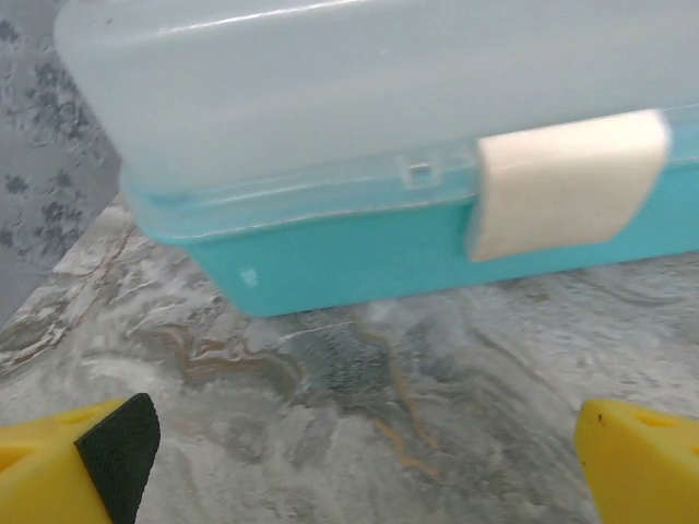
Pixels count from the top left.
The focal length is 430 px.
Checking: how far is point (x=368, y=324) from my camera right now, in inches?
7.2 inches.

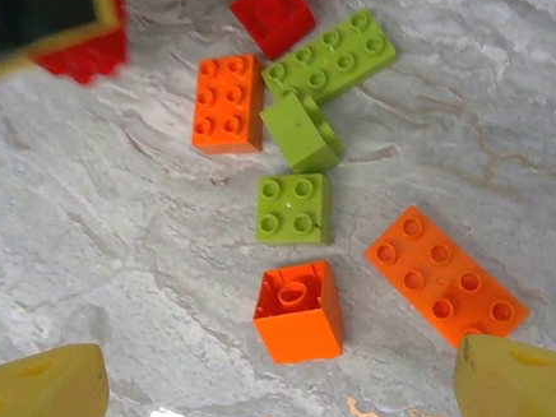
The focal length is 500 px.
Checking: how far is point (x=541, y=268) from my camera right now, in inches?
8.2 inches.

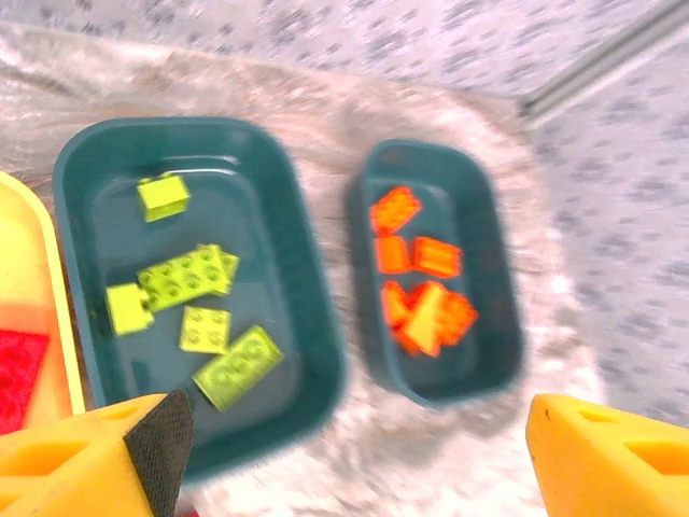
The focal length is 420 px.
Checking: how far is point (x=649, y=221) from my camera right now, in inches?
21.8 inches.

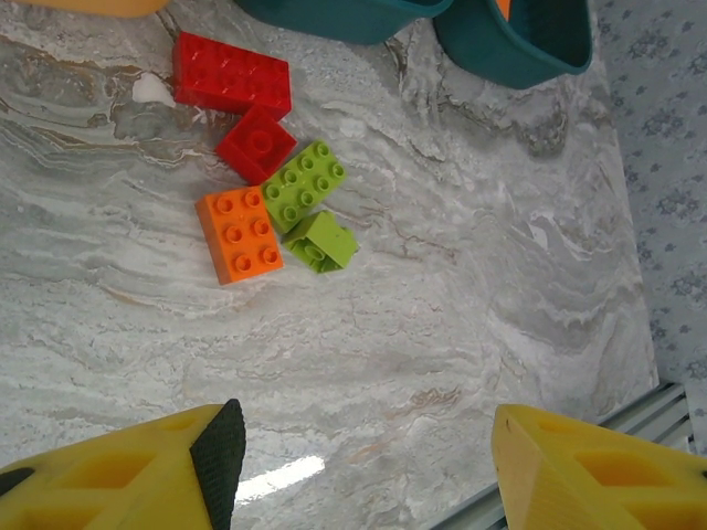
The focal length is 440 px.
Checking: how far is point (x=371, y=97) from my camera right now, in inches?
12.8 inches.

